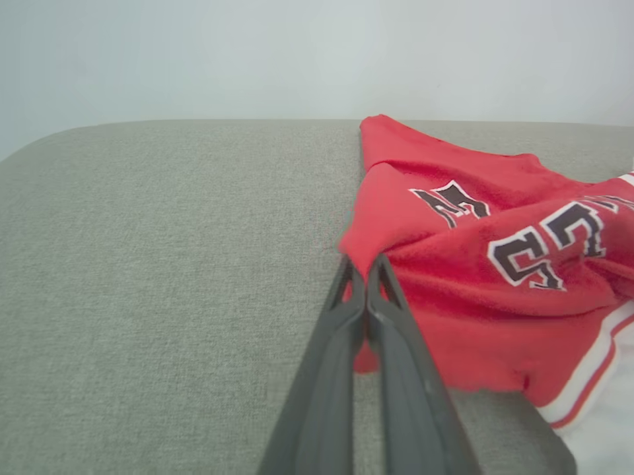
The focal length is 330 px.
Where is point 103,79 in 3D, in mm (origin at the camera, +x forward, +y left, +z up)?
(511, 332, 246)

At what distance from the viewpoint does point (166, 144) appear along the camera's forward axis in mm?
335

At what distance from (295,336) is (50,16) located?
585 mm

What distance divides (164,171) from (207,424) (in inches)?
8.62

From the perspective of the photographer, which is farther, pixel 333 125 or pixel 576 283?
pixel 333 125

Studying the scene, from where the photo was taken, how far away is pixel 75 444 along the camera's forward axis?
0.147 meters

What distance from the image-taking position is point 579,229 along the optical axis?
0.134 metres

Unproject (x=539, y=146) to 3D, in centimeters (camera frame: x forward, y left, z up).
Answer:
(32.4, -24.4, 10.1)

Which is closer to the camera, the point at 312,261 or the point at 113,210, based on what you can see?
the point at 312,261

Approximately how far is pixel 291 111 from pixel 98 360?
0.475m

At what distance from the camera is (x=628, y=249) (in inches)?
5.61

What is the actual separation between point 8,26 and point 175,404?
0.613 meters

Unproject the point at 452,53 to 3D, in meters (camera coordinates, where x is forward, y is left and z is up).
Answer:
(0.489, -0.218, 0.300)

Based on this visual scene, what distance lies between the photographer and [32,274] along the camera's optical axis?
0.708 feet

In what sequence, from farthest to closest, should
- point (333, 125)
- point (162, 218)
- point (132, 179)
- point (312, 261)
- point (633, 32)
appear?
point (633, 32) → point (333, 125) → point (132, 179) → point (162, 218) → point (312, 261)

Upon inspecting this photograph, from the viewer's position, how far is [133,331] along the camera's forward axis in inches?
7.16

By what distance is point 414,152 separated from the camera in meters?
0.272

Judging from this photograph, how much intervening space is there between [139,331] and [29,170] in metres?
0.254

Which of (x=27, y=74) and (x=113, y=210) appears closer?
(x=113, y=210)

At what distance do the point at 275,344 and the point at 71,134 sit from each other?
378 mm

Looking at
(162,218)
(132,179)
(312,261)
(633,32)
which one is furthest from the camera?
(633,32)

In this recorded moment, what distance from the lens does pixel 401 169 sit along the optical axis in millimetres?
244

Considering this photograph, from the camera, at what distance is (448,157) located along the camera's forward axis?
272 millimetres
